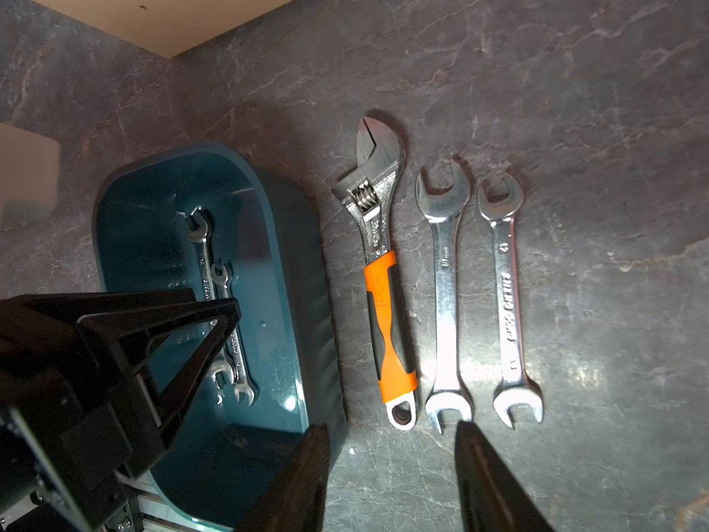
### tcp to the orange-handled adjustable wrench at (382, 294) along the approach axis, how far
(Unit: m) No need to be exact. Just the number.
0.12

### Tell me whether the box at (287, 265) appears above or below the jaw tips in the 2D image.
above

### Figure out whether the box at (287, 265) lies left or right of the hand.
left

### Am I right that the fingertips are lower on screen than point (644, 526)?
no

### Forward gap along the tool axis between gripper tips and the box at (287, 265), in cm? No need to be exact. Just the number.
10

